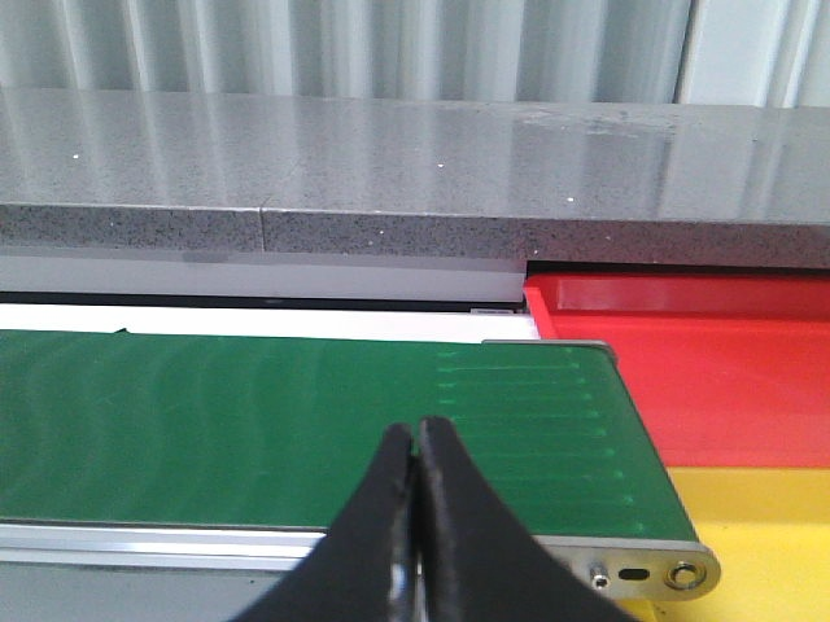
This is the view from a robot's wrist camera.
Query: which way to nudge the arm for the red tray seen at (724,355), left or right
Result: Right.
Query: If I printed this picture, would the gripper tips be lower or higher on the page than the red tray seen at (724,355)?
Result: Lower.
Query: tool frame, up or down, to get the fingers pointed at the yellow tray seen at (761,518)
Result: Down.
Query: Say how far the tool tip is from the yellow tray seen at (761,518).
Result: 12 in.
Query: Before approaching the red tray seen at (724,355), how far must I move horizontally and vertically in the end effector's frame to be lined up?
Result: 9 in to the right and 6 in down.
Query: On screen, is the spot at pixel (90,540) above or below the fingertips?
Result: Below.
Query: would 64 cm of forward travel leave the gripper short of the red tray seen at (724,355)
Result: Nope.
